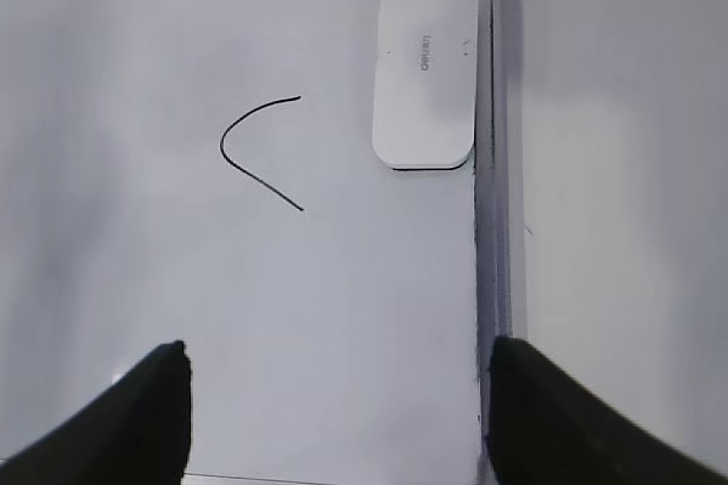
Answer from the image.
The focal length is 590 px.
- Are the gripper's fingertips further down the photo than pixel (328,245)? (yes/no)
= Yes.
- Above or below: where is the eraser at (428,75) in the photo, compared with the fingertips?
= Above.
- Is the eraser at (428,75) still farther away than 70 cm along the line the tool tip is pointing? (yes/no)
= No.
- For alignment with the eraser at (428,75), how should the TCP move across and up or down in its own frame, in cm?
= 6.2 to the right, 2.1 up
